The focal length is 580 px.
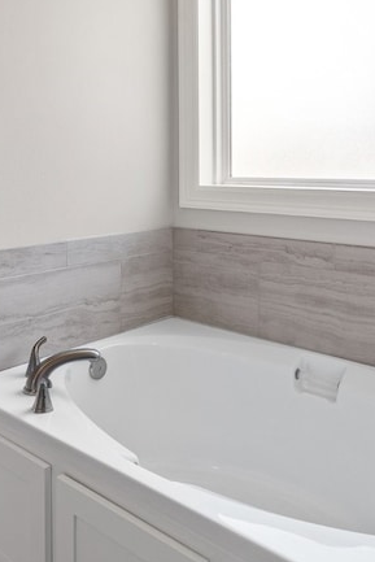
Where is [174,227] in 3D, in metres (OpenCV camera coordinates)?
(-0.06, -0.24, 2.51)

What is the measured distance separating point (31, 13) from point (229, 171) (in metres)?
1.05

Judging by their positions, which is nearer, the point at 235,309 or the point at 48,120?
the point at 48,120

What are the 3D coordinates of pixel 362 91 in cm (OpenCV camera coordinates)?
(61, -67, 203)

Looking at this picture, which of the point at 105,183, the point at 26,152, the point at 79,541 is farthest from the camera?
the point at 105,183

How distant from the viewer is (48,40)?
1.82 meters

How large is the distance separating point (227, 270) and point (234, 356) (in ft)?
1.25

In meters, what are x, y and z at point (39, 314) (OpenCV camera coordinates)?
(-0.50, 0.10, 1.96)

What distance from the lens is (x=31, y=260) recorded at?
190cm

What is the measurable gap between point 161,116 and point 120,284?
729 mm

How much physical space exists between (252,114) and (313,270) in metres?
0.70

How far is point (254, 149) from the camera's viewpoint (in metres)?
2.35

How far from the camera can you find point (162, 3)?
90.2 inches

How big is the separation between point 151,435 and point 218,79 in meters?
1.42

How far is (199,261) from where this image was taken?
7.98ft

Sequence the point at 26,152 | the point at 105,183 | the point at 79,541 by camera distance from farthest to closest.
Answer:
the point at 105,183 → the point at 26,152 → the point at 79,541

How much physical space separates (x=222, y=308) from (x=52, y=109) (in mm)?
1029

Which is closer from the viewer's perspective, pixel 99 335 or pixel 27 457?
pixel 27 457

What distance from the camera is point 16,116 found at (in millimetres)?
1769

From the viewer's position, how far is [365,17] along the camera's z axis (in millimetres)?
1961

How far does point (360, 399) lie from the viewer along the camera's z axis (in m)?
1.84

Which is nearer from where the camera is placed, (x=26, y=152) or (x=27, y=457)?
(x=27, y=457)

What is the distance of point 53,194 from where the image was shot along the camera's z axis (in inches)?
77.1
